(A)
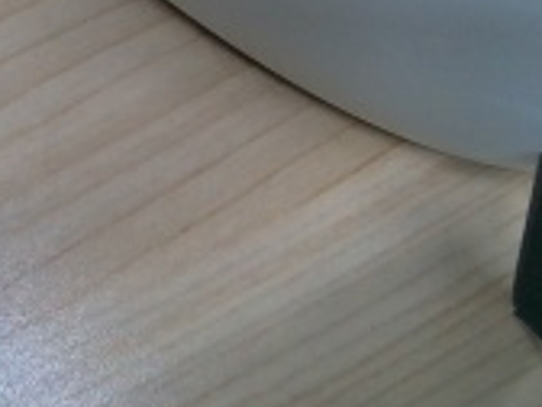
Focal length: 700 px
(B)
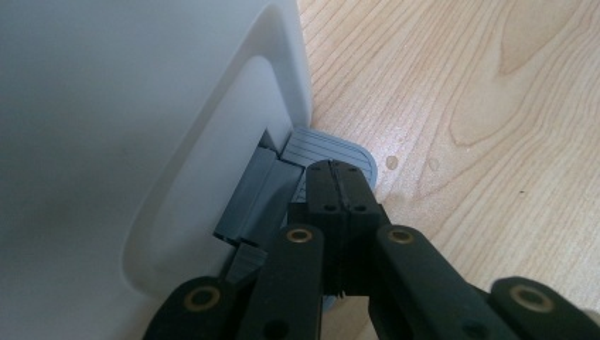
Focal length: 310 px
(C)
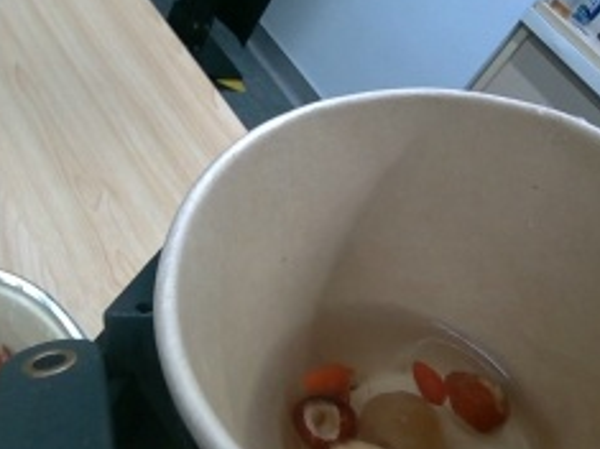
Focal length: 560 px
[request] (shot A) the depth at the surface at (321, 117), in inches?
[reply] 4.8 inches.
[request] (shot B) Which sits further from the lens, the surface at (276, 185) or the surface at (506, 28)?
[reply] The surface at (506, 28).
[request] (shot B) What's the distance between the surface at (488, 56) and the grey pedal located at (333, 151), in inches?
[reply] 3.5 inches.
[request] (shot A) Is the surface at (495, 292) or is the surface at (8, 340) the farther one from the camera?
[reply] The surface at (495, 292).
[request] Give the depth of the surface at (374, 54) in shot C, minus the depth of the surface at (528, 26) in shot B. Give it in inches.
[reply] 59.7 inches.
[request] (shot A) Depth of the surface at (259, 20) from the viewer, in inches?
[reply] 4.4 inches.
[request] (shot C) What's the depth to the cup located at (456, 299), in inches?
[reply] 4.8 inches.
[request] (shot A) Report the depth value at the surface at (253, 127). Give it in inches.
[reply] 4.5 inches.
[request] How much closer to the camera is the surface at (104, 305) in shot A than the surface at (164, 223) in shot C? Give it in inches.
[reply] 13.3 inches.
